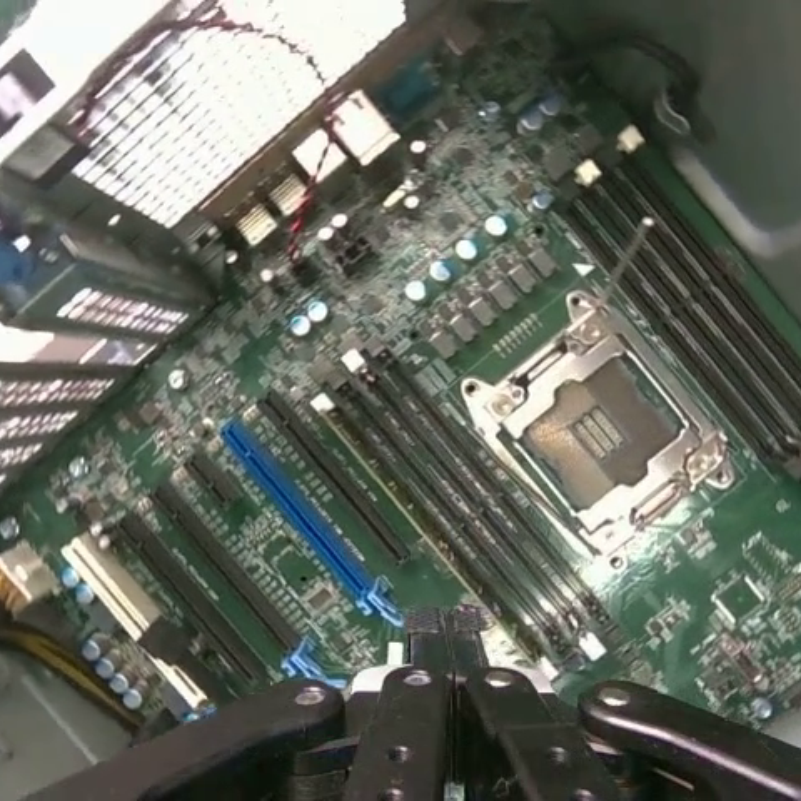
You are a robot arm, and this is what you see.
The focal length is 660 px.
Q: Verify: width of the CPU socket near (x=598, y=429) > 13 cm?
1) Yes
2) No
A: 2
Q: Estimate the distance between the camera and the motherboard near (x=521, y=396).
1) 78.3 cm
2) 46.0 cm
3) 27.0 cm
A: 3
